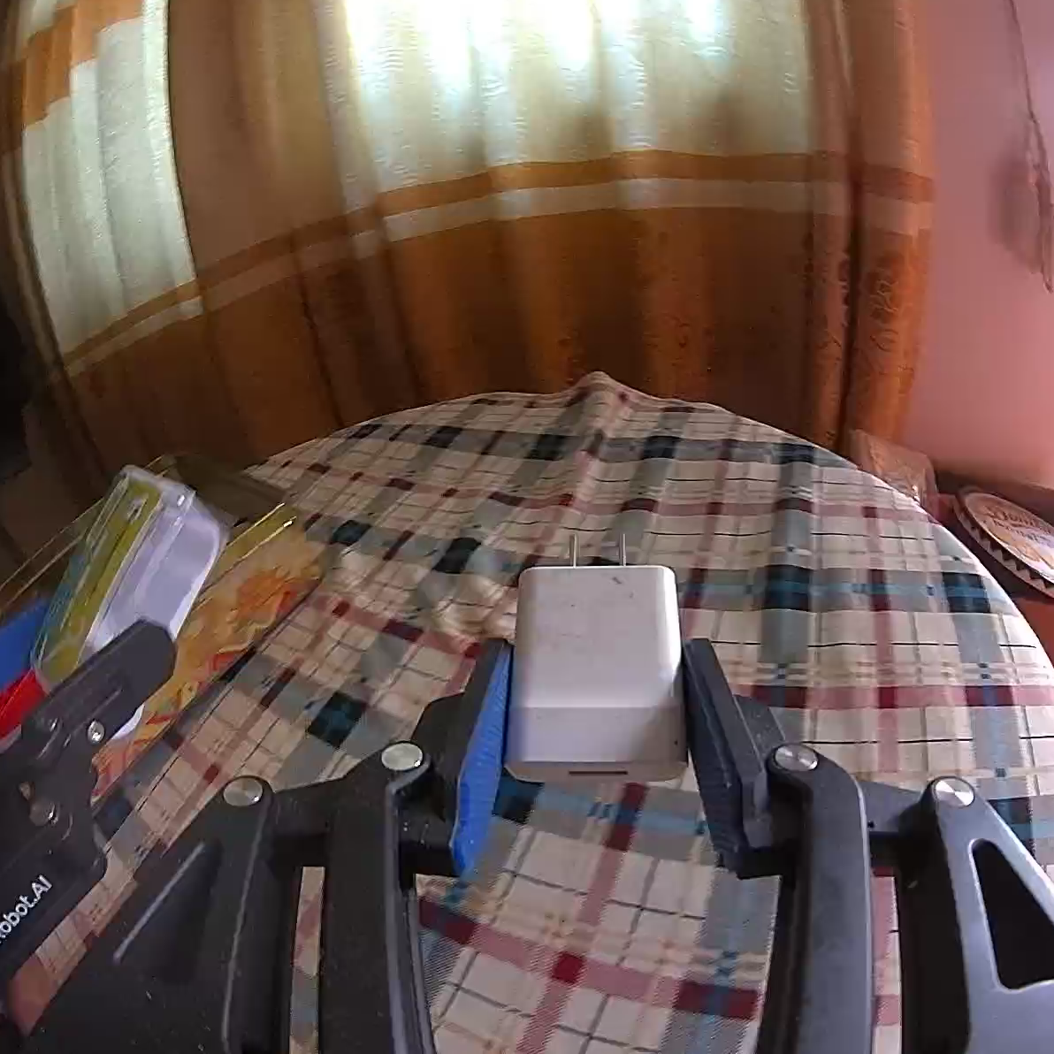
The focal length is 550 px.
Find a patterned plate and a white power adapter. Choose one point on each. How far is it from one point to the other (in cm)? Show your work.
Patterned plate: at (1031, 548), depth ≈ 50.7 cm
White power adapter: at (594, 700), depth ≈ 10.4 cm
Offset in the image plane ≈ 53.7 cm
Depth offset = 50.7 − 10.4 = 40.3 cm
Total distance = √(offset in the image plane² + depth offset²) = √(53.7² + 40.3²) = 67.1 cm
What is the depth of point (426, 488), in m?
0.335
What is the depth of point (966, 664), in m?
0.165
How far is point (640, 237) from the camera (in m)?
0.521
